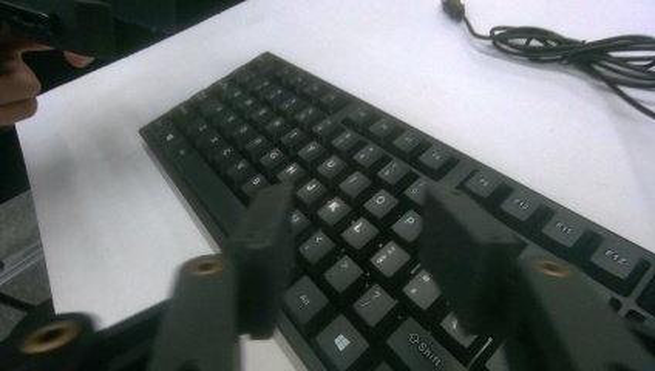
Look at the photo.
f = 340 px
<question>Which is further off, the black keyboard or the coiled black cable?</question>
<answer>the coiled black cable</answer>
